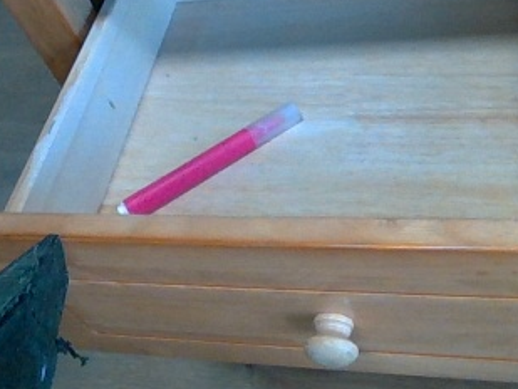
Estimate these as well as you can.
The round knob measures 2.0 centimeters across.
Comparing the round knob with the open drawer, the nearer to the camera is the open drawer.
The image puts the pink marker at a depth of 42.1 centimeters.
